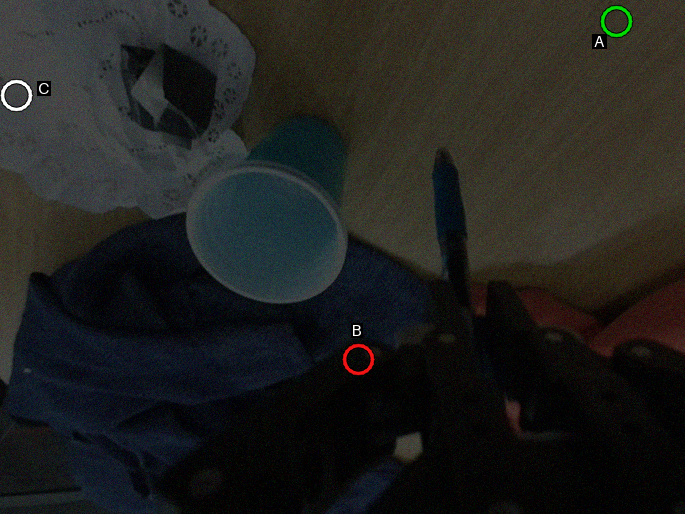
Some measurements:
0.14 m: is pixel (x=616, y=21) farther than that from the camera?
Yes.
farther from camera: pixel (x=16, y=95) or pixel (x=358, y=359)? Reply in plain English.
Probably pixel (x=16, y=95).
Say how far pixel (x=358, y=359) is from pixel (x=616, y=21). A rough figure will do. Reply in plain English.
It comes to 0.33 m.
